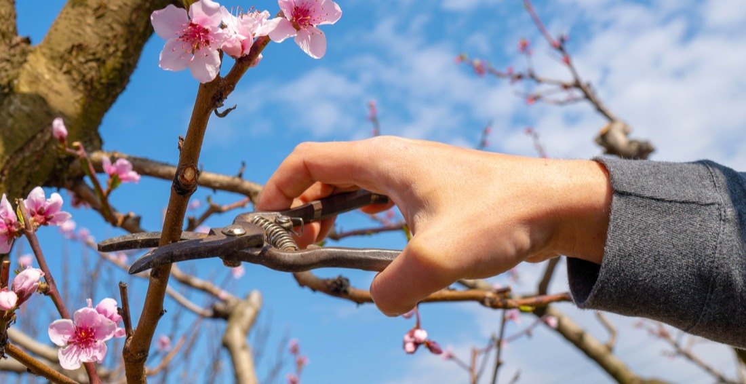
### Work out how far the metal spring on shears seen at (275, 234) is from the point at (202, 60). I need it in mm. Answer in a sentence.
Measured in 3D, the distance from the metal spring on shears seen at (275, 234) to the point at (202, 60) is 147 mm.

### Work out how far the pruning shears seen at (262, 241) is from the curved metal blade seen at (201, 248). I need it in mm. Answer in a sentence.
Measured in 3D, the distance from the pruning shears seen at (262, 241) to the curved metal blade seen at (201, 248) is 41 mm.

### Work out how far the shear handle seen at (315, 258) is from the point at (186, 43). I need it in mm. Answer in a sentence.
Measured in 3D, the distance from the shear handle seen at (315, 258) to the point at (186, 43) is 133 mm.

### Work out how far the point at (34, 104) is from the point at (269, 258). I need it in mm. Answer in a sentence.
Measured in 3D, the distance from the point at (34, 104) to the point at (269, 258) is 331 mm.

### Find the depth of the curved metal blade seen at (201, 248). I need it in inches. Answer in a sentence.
The curved metal blade seen at (201, 248) lies at roughly 15.9 in from the camera.

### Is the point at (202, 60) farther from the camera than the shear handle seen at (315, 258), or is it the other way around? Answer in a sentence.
Ranking the point at (202, 60) and the shear handle seen at (315, 258) by depth, the farther comes out as the shear handle seen at (315, 258).

